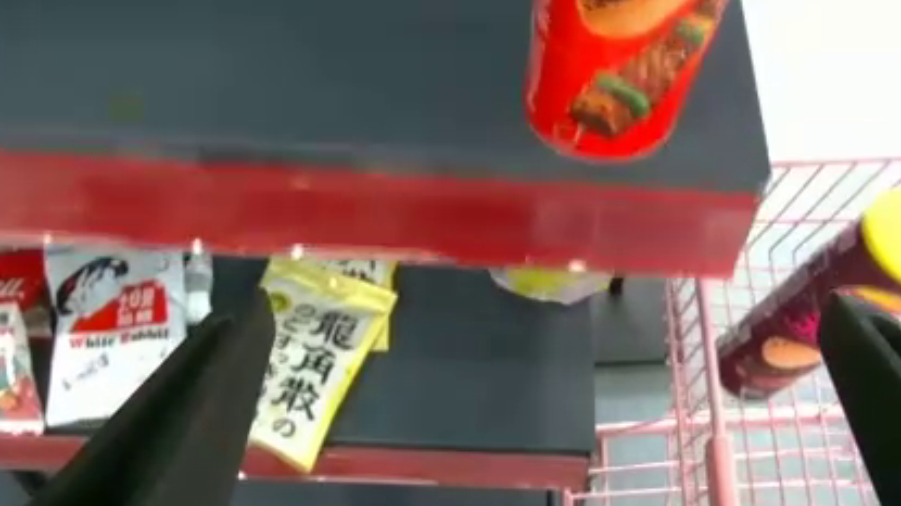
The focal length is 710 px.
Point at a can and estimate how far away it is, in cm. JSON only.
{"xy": [628, 1], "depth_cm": 21.9}
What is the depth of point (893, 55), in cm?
167.0
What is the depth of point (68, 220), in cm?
29.4
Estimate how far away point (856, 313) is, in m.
0.115
